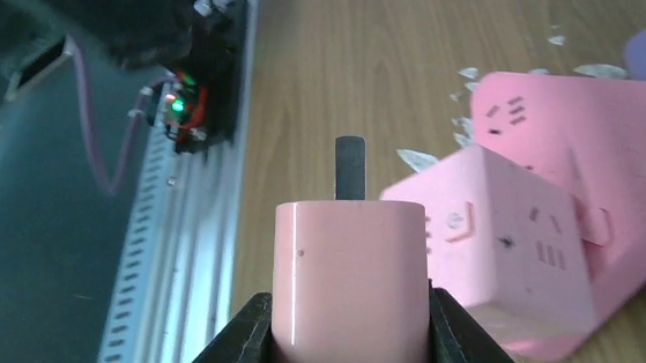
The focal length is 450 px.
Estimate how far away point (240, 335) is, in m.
0.073
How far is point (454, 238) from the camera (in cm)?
15.7
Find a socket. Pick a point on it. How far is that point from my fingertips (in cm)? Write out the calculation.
Where the fingertips would meet: at (350, 316), depth ~ 9.6 cm
Socket: at (510, 251), depth ~ 14.9 cm
Forward = object depth - fingertip depth = 14.9 - 9.6 = 5.3 cm
Right of the fingertips ~ 5.3 cm
Down from the fingertips ~ -0.3 cm
Distance = sqrt(forward**2 + right**2 + down**2) = sqrt(5.3**2 + 5.3**2 + (-0.3)**2) = 7.5 cm
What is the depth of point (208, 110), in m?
0.430
